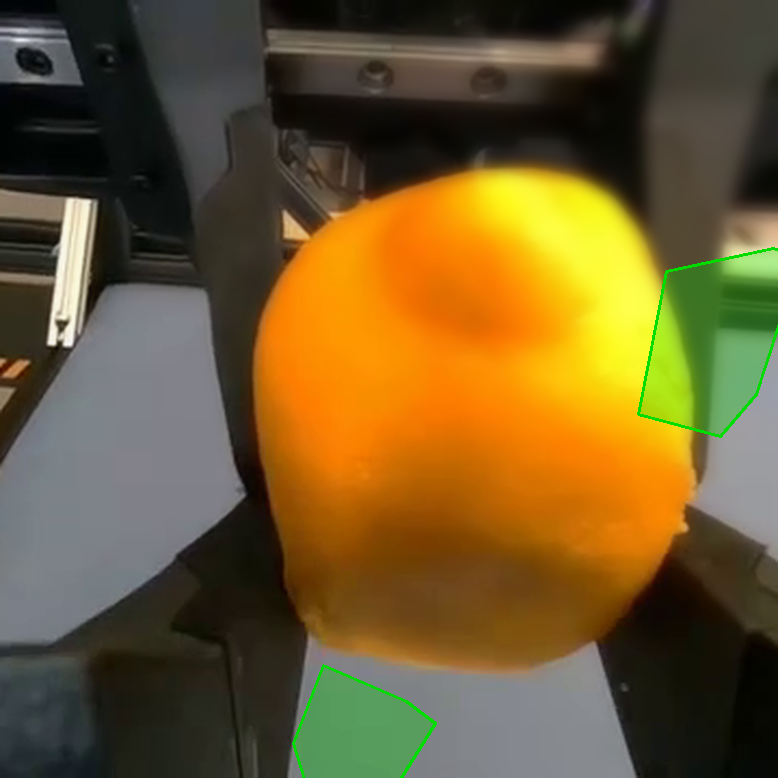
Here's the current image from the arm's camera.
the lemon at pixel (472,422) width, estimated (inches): 1.8
